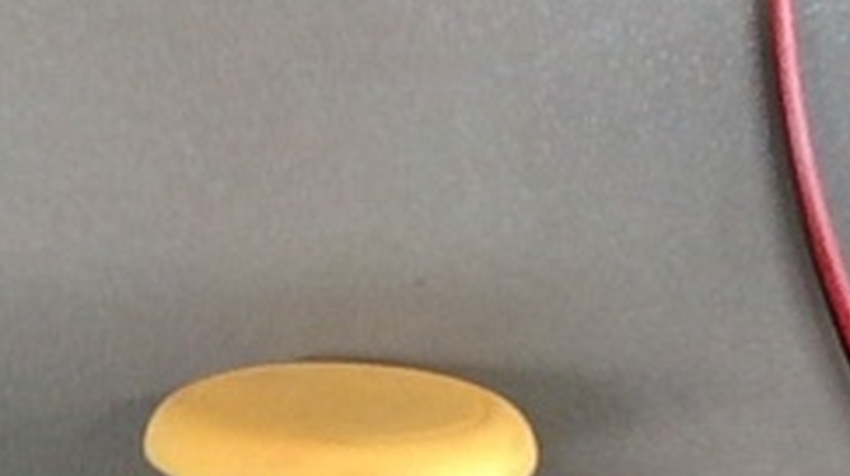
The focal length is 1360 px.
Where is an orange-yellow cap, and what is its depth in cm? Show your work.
Position in the image: (323, 453)
Opposite edges: (144, 443), (532, 469)
Span in pixels = √((532 − 144)² + (469 − 443)²) = 389 px
Real span ≈ 3.8 cm
Distance from the camera = focal length × real span ÷ span in pixels = 1360 × 3.8 ÷ 389 = 13.3 cm
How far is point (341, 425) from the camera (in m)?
0.13
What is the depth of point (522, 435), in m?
0.14
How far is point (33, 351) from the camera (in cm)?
15.5
